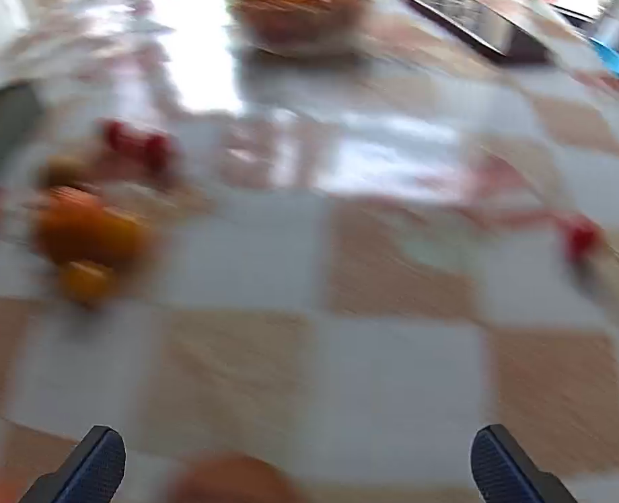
| camera depth of point (474,214) | 19 cm. |
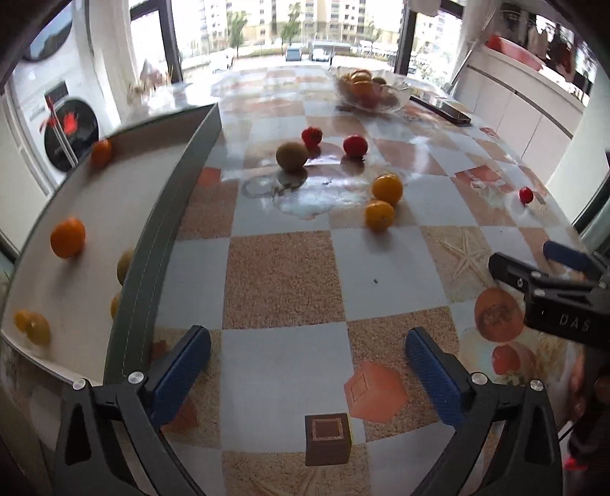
| camera depth of point (267,197) | 17 cm. |
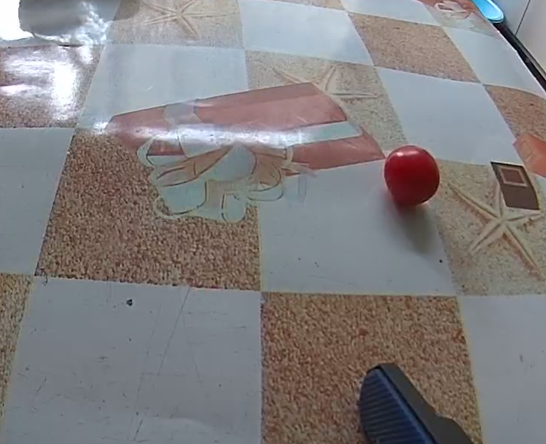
| camera depth of point (256,81) | 20 cm. |
